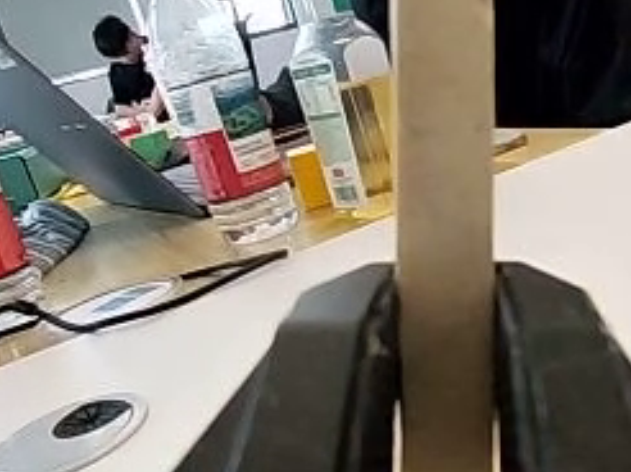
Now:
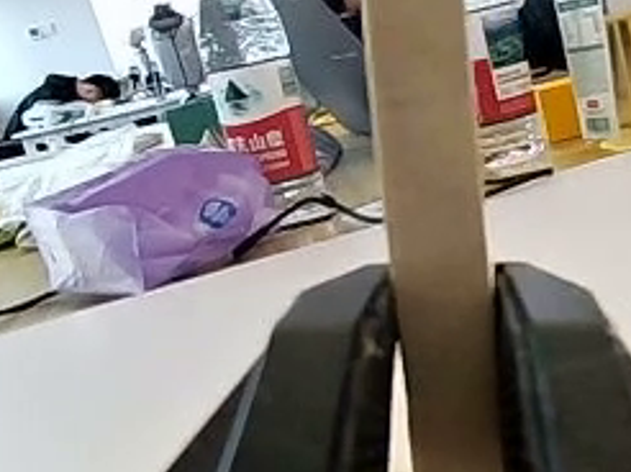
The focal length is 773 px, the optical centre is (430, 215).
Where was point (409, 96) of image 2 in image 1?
moved
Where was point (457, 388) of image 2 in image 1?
on the gripper
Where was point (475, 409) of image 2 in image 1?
on the gripper
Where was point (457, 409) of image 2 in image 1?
on the gripper
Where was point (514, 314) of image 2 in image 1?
on the gripper
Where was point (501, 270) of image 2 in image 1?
on the gripper
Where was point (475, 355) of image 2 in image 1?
on the gripper
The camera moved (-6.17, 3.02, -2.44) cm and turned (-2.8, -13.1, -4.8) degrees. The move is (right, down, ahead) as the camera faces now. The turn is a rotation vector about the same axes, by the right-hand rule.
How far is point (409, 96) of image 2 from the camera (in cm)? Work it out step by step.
Same point in image 1: it moved, so can't triangulate
Estimated depth ≈ 8.7 cm
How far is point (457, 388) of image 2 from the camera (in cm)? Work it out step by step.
Same point in image 1: it moves with the camera, so can't triangulate
Estimated depth ≈ 9.0 cm
